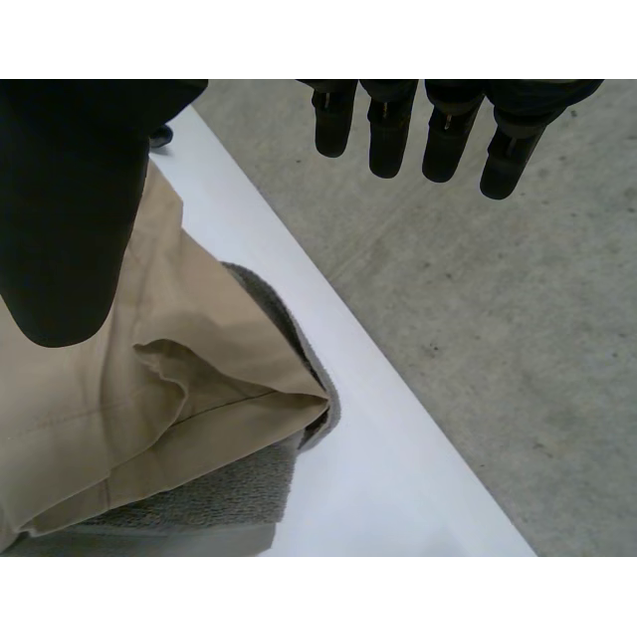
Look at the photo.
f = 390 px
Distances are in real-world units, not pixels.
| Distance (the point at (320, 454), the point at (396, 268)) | 0.364 metres |
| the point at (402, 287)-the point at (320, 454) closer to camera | The point at (320, 454) |
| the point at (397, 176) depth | 0.643 metres |
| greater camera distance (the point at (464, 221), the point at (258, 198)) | The point at (258, 198) |
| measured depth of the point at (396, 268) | 0.659 metres |
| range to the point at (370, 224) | 0.676 metres |
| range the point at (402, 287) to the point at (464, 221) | 0.140 metres |
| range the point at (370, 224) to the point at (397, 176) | 0.090 metres |
